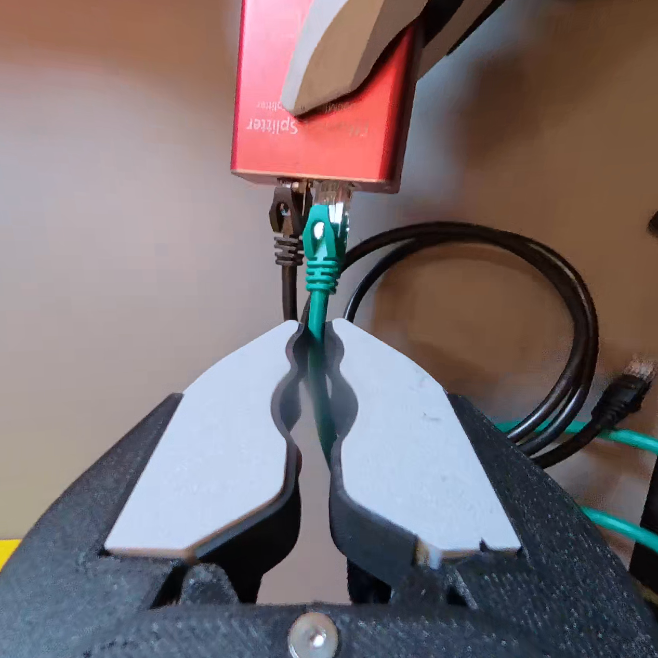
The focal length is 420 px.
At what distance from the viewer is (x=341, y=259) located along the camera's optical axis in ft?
0.460

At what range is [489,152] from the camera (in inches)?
8.01

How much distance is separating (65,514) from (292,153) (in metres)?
0.118

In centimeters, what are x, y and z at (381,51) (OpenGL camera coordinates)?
(1.4, 7.7, -12.2)

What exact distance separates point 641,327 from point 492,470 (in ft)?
0.585

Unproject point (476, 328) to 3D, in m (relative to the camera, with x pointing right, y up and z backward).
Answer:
(0.073, -0.001, -0.210)

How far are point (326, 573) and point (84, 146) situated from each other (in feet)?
0.842

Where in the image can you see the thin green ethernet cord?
(318, 295)

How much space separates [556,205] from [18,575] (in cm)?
23.0

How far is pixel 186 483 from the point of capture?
71 millimetres

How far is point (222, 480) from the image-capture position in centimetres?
7.2

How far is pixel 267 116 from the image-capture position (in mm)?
140

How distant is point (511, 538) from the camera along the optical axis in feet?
0.212

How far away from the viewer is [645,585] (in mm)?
228

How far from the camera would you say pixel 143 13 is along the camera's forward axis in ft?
0.674
